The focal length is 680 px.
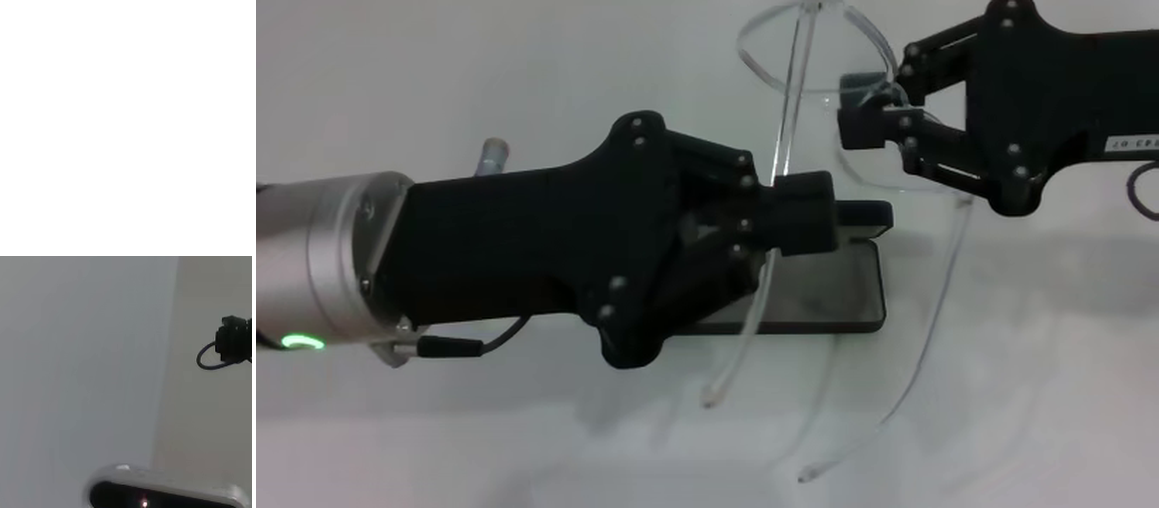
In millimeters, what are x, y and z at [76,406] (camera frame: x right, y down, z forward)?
(-62, 30, 855)

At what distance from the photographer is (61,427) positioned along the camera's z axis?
847 millimetres

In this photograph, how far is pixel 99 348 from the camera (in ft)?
2.877

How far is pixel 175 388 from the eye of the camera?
1865mm

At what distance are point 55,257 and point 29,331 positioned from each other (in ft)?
0.352

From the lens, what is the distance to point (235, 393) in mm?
1846

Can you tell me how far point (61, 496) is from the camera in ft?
2.706

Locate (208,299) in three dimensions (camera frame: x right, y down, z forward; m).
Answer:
(0.233, -0.234, 1.931)

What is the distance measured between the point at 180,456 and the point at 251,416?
22.4cm

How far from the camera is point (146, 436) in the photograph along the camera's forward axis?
2.791 ft

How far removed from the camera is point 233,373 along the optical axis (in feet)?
6.120

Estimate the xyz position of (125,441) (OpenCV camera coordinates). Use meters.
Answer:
(-0.001, 0.075, 0.847)

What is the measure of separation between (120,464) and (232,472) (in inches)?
38.66

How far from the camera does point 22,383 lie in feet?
2.815

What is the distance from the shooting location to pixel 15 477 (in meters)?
0.827

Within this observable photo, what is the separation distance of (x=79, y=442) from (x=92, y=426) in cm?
2.7

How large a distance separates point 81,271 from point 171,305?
0.125 m

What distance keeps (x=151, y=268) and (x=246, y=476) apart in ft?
3.218
